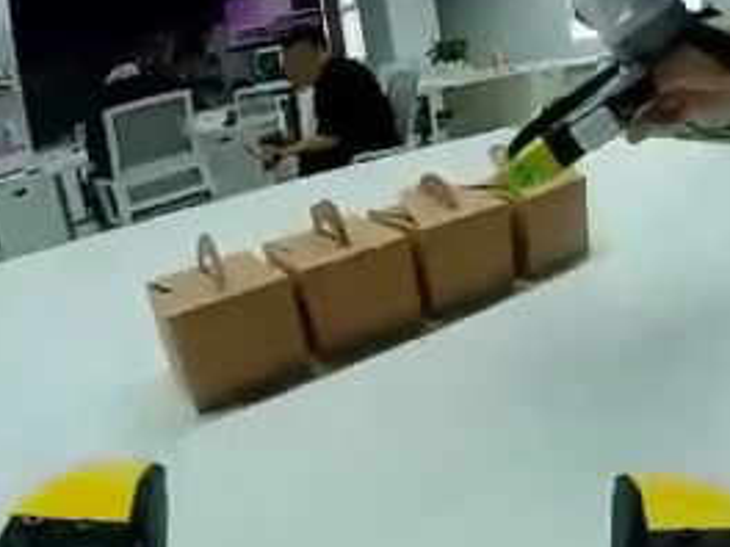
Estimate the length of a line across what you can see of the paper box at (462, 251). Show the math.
Physical size ≈ 12.1 cm
Endpoints: (423, 180), (488, 296)
Apparent size = √((488 - 423)² + (296 - 180)²) = 133 px
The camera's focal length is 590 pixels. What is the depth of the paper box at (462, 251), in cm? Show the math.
Distance from the camera = focal length × physical size / apparent size = 590 × 12.1 / 133 = 53.7 cm
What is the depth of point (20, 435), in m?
0.384
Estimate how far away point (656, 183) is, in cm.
79.9
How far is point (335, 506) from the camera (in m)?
0.293
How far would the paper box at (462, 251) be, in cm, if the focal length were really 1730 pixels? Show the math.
Distance from the camera = focal length × physical size / apparent size = 1730 × 12.1 / 133 = 157.4 cm
